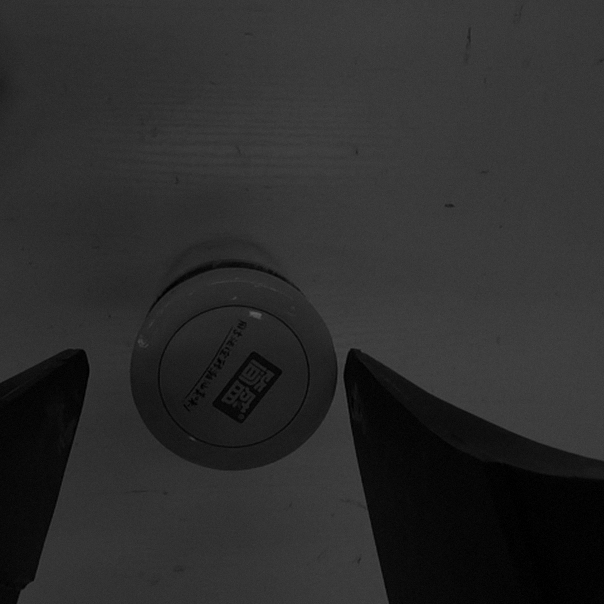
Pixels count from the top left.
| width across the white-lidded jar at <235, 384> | 2.4 inches |
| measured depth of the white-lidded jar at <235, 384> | 5.7 inches |
